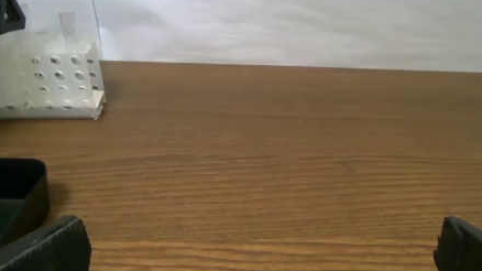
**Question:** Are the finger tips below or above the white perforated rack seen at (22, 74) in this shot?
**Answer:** Below

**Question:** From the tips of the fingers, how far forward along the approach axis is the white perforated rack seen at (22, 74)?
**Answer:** Approx. 28.9 cm

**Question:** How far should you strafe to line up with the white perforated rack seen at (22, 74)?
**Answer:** 29.5 cm left

